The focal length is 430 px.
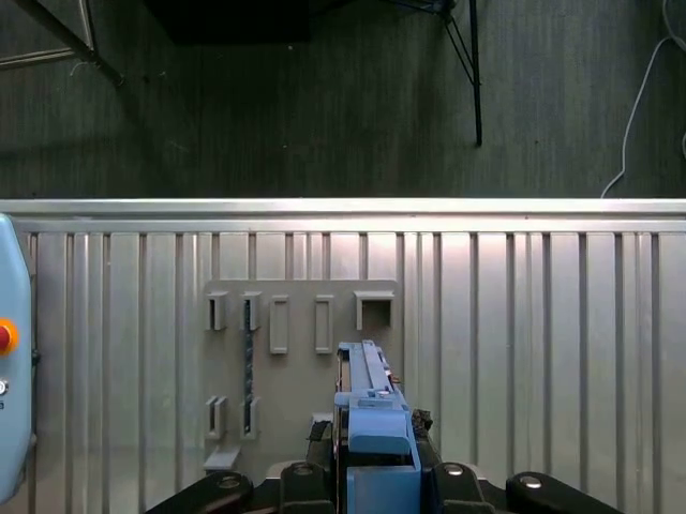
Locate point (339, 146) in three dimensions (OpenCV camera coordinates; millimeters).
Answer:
(-7, -351, 1274)

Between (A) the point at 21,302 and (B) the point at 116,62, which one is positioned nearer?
(A) the point at 21,302

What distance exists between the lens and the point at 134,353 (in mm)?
452

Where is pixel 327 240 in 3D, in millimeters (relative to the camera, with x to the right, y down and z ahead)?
(-15, -25, 460)

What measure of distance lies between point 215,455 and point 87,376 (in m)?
0.165

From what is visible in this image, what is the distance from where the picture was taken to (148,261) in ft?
1.489

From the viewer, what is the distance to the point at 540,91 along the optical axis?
1.284 m

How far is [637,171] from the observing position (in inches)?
50.56

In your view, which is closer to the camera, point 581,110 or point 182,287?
point 182,287

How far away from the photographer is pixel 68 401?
1.482 ft

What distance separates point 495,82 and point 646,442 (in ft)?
3.671

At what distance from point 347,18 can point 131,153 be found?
0.773m

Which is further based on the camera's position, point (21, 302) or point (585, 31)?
point (585, 31)

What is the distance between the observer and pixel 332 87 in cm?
127.7

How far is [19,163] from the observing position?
127.4 cm

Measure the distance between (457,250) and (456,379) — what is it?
0.458ft

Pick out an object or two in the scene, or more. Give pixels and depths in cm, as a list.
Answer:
- grey holder fixture (291,343): 44.4 cm

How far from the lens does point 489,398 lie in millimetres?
456
